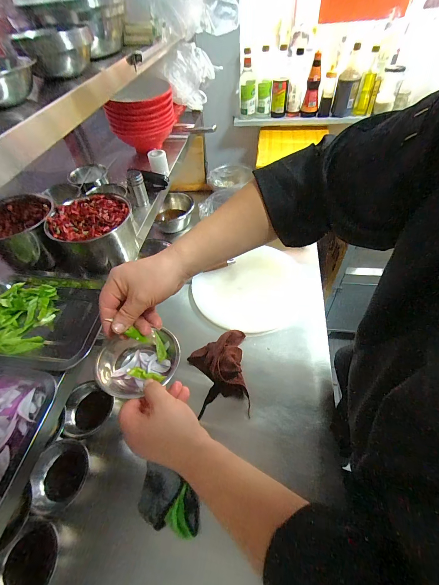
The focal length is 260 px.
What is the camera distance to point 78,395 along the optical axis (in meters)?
0.643

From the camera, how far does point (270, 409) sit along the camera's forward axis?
64.2cm

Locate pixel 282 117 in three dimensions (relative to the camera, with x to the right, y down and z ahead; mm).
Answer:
(270, -754, 1137)

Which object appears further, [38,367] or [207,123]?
[207,123]

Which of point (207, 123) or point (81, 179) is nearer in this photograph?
point (81, 179)

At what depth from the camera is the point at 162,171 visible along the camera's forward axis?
0.803m

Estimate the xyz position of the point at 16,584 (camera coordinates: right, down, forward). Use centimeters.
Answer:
(-36.1, 51.9, 46.7)

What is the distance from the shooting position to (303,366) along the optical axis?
2.305 ft

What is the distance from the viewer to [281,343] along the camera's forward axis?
750 mm

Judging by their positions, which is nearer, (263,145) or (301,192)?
(301,192)

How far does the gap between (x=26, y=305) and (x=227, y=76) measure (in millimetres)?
1084

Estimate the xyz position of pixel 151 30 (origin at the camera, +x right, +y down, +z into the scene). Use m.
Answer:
(-0.144, -0.550, 0.554)

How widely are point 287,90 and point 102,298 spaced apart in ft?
3.959

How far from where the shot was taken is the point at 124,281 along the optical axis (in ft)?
1.148

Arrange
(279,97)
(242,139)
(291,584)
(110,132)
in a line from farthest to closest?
(242,139)
(279,97)
(110,132)
(291,584)

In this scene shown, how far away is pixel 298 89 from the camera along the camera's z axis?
1.094 m

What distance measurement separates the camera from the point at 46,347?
1.445 ft

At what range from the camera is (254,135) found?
1338 millimetres

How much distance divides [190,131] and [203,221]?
2.434ft

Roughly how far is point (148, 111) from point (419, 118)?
74.3 centimetres

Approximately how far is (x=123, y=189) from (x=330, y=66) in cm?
98.7

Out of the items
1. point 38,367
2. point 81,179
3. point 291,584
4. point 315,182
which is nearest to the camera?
point 291,584

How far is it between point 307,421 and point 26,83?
78.4 cm
